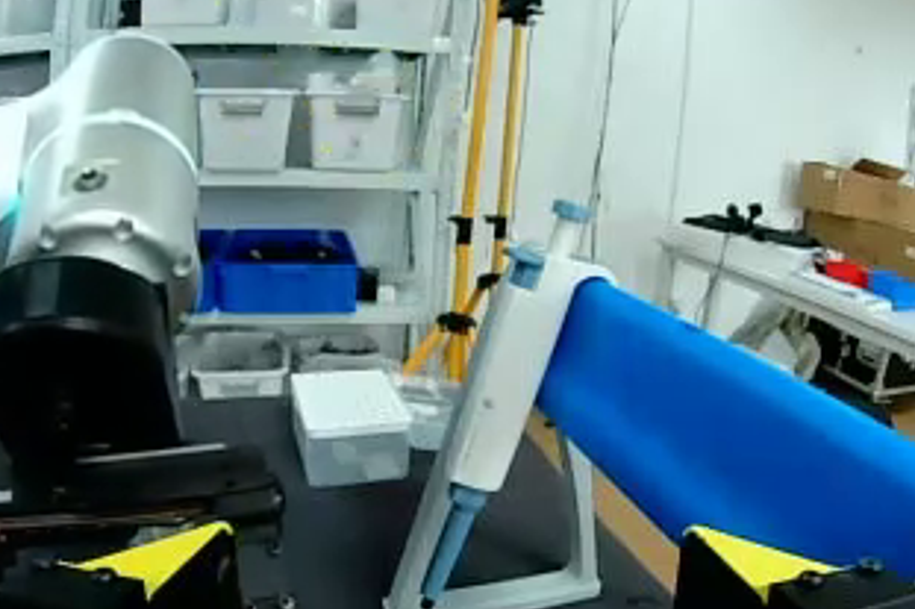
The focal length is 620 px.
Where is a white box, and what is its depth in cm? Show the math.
Pixel: (348, 410)
Endpoints: (295, 432), (406, 422)
Size in pixels = sqrt((406 - 295)^2 + (432 - 422)^2) = 111 px
Physical size: about 10.6 cm
Distance = focal length * physical size / size in pixels = 620 * 10.6 / 111 = 59.2 cm
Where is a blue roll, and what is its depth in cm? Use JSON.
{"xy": [701, 431], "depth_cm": 19.7}
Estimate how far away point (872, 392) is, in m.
2.549
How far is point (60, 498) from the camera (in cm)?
17.9
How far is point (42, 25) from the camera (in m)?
1.526
